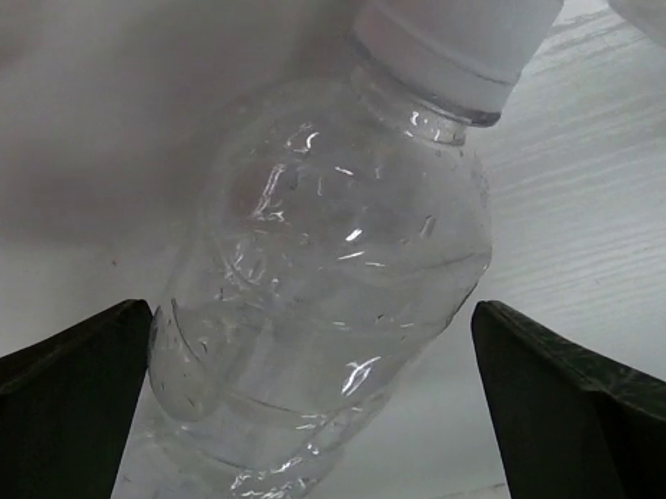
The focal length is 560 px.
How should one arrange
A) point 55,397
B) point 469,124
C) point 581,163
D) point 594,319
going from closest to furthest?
point 55,397 < point 469,124 < point 581,163 < point 594,319

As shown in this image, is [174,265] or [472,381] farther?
[472,381]

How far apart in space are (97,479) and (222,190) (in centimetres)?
7.3

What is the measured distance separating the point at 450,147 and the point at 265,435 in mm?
99

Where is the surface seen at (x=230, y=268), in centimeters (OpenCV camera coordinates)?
(-2.6, 0.5, 14.6)

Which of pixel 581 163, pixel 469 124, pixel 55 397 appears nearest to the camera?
pixel 55 397

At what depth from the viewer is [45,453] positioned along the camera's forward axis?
0.318 feet

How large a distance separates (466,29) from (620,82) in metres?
0.053

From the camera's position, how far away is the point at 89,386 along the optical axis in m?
0.114

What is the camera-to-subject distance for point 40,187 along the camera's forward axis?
0.502 feet

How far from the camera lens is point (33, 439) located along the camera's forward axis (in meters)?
0.093

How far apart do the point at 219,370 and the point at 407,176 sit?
0.074 meters

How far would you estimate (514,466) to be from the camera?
121mm

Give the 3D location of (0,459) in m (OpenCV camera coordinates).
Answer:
(-0.050, 0.032, 0.084)

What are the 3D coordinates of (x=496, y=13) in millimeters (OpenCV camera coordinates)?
(33, -47, 112)

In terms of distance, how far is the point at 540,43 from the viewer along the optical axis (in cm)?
12.5

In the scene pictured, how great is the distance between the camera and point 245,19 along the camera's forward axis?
0.416 ft

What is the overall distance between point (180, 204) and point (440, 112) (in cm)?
7.6

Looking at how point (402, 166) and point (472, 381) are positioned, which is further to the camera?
point (472, 381)

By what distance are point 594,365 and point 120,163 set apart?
0.122 meters

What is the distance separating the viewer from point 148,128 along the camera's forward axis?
0.469 ft

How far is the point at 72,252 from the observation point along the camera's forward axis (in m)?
0.168

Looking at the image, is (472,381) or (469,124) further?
(472,381)
